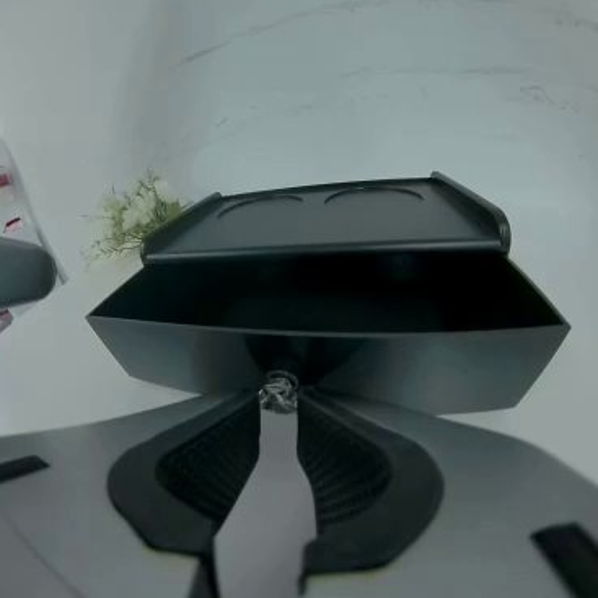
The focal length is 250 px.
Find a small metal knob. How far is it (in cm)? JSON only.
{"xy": [277, 393], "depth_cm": 8.8}
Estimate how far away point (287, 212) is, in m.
0.187
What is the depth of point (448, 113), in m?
0.261
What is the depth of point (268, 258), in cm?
13.9
